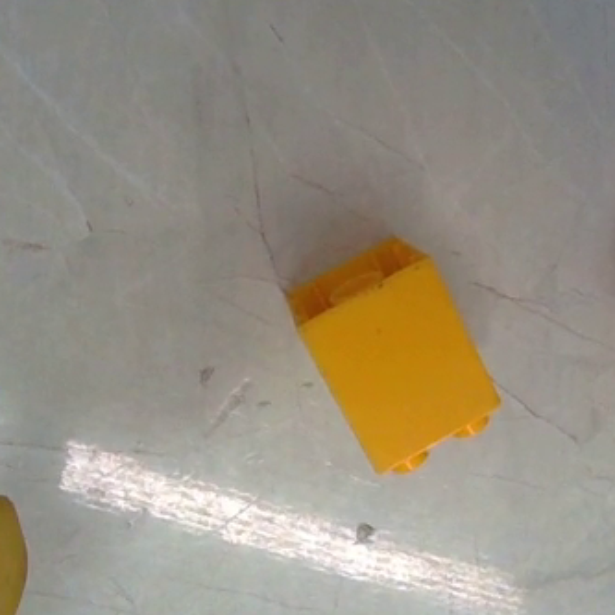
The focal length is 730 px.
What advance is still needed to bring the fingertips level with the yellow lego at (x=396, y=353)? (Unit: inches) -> 2.4 in.
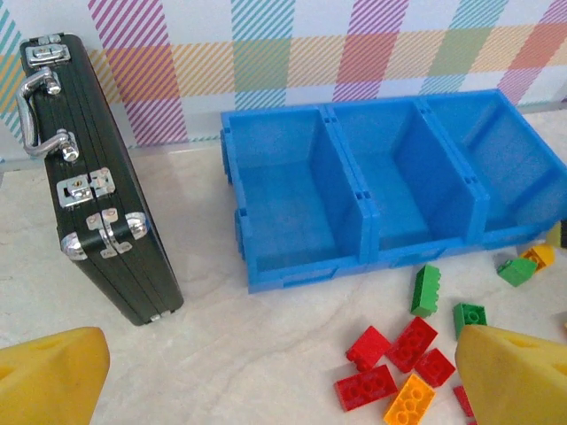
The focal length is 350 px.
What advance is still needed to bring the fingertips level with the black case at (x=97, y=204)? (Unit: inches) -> 6.9 in.
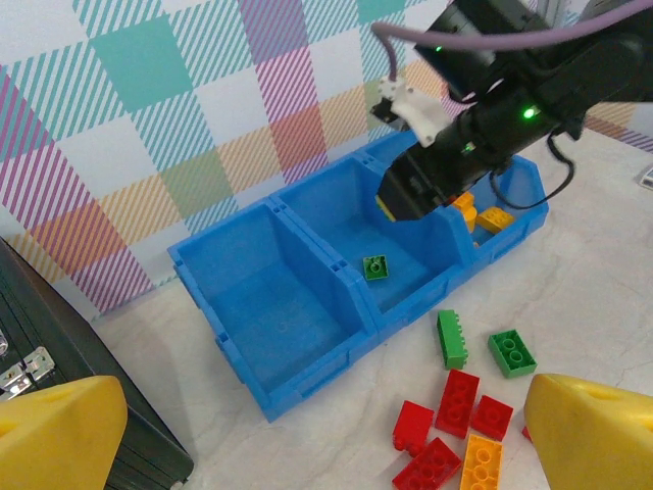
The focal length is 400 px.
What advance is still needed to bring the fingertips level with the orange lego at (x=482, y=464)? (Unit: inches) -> 7.1 in.
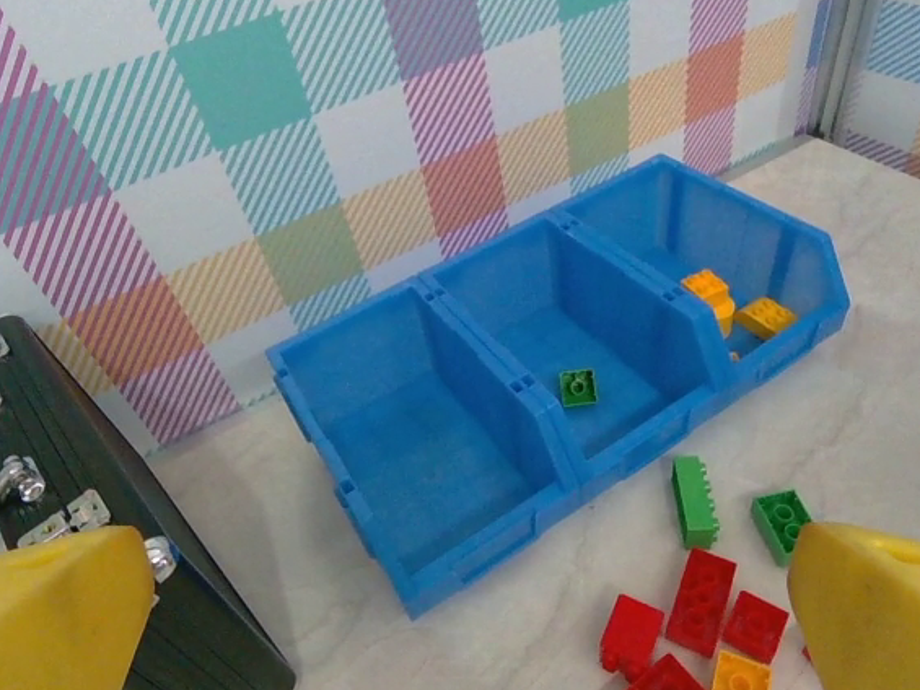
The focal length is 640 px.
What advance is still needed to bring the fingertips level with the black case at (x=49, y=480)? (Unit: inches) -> 8.0 in.
